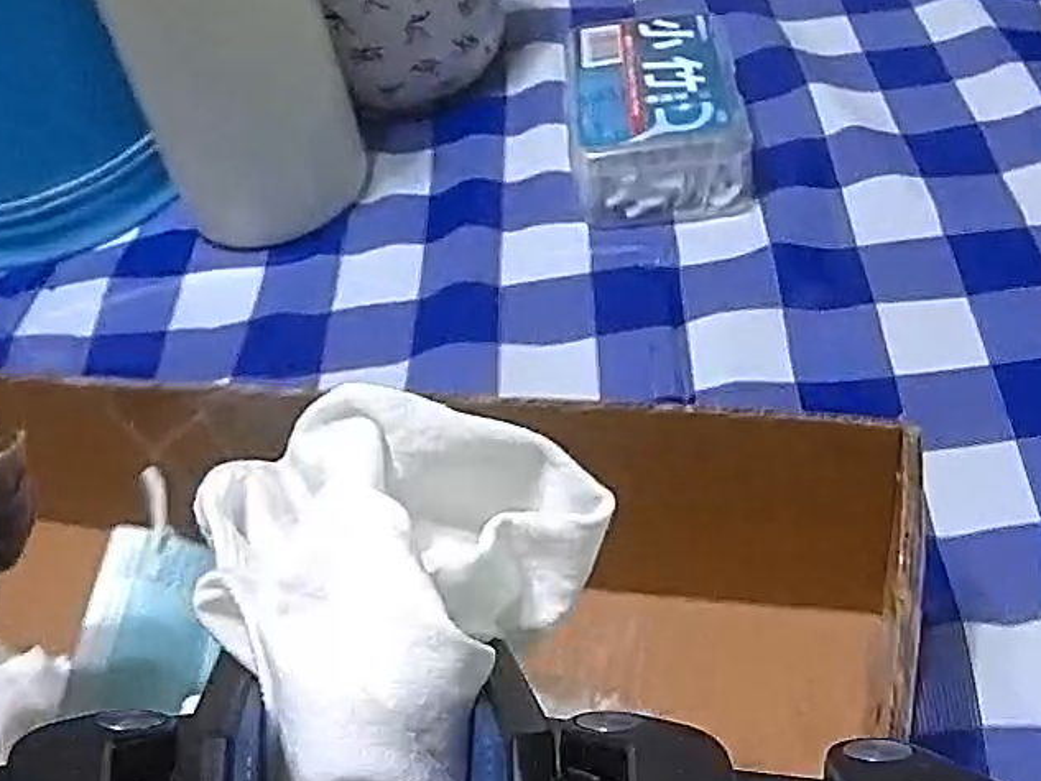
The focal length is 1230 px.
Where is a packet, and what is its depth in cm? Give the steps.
Position in the image: (660, 142)
Opposite edges: (573, 125), (744, 113)
Size in pixels = sqrt((744 - 573)^2 + (125 - 113)^2) = 171 px
Actual size ≈ 5.4 cm
Depth = focal length * actual size / size in pixels = 1230 * 5.4 / 171 = 38.8 cm
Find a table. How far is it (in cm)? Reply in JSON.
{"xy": [948, 257], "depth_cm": 33.4}
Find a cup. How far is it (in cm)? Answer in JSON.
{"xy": [413, 10], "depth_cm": 41.6}
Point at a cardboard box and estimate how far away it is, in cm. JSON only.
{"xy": [717, 536], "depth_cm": 25.6}
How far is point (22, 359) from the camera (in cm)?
40.4
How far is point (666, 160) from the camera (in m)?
0.366
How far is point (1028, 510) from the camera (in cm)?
26.8
